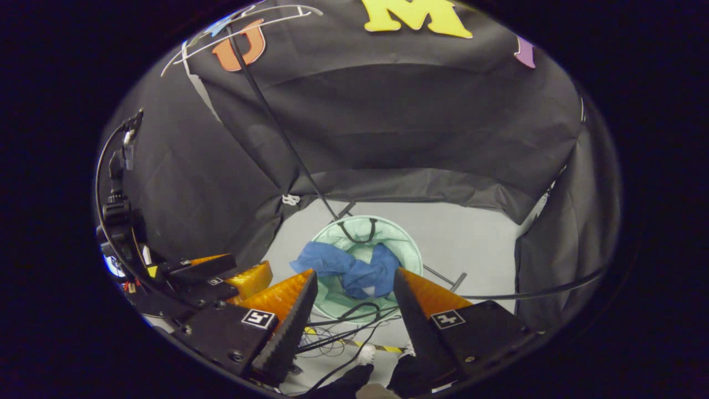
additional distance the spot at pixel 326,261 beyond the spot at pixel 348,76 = 201 millimetres
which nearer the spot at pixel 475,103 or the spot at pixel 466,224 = the spot at pixel 475,103
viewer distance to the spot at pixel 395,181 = 963 millimetres
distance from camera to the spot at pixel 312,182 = 887 millimetres
